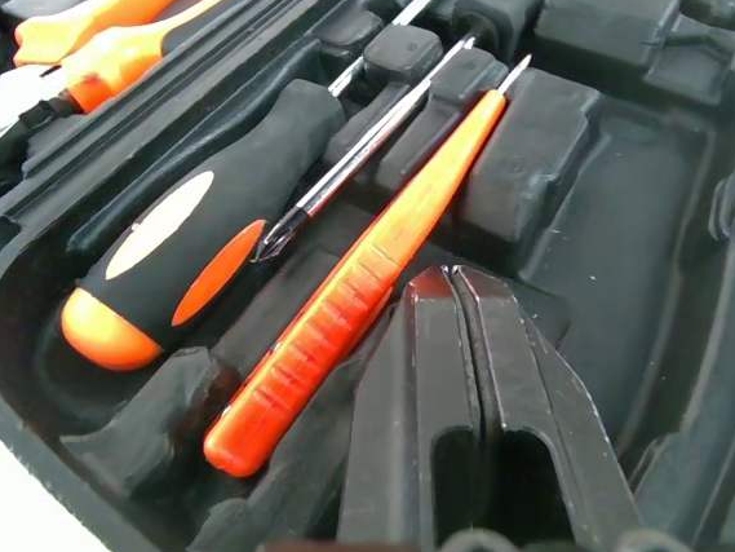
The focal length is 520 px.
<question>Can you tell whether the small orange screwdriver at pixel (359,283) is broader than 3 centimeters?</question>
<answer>nope</answer>
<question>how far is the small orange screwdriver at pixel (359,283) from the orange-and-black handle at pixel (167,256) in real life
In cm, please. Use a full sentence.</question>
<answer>From the orange-and-black handle at pixel (167,256) to the small orange screwdriver at pixel (359,283) it is 4.1 centimeters.</answer>
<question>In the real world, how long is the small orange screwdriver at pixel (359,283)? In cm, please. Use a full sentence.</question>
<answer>End to end, the small orange screwdriver at pixel (359,283) spans about 10.3 centimeters.</answer>
